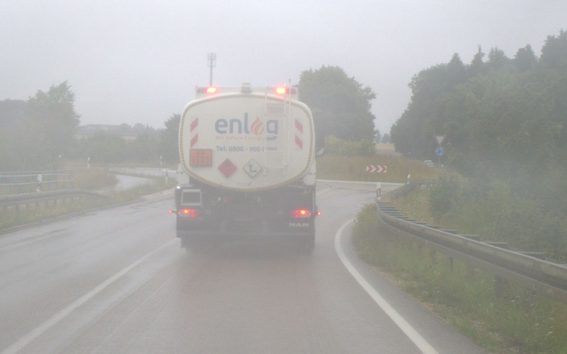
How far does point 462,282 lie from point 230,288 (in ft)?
23.4

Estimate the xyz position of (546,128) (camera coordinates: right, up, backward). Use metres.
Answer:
(9.17, 1.67, -48.35)

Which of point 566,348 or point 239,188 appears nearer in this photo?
point 566,348

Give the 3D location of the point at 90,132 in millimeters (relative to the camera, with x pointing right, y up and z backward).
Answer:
(-3306, 751, -23742)

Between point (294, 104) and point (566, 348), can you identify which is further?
point (294, 104)

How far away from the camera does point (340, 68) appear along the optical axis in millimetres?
23874

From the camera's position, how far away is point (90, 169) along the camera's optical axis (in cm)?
2376

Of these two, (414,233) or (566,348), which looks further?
(414,233)

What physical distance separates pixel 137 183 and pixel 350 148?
147 inches

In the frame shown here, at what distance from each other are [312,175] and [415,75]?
2.46m

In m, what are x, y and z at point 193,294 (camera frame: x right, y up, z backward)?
(-1.56, -2.02, -23.93)

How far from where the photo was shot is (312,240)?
78.8ft

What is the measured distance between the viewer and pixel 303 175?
2394 cm

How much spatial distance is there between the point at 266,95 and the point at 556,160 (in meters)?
24.2

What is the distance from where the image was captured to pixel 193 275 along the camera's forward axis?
78.6 feet

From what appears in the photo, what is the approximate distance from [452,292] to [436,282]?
3170 mm

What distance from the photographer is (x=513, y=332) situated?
12.3 metres

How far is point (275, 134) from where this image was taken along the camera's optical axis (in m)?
23.9

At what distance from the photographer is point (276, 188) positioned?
24.0 m

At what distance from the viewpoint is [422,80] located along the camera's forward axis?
23.9 meters

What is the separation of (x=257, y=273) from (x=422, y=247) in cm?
302
